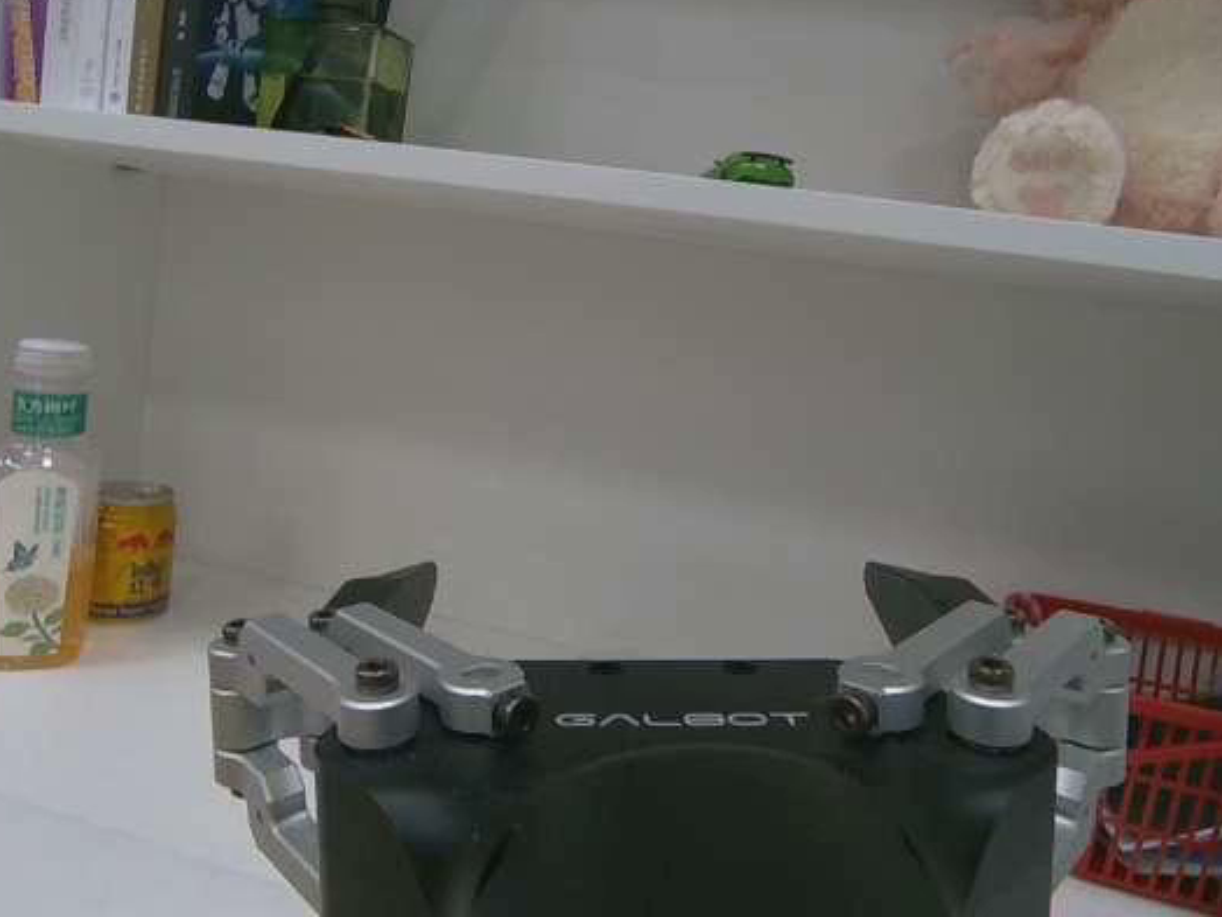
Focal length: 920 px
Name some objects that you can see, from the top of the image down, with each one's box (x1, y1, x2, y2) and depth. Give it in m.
1. green toy car: [704, 152, 795, 187], 0.483 m
2. gold drink can: [91, 481, 177, 618], 0.642 m

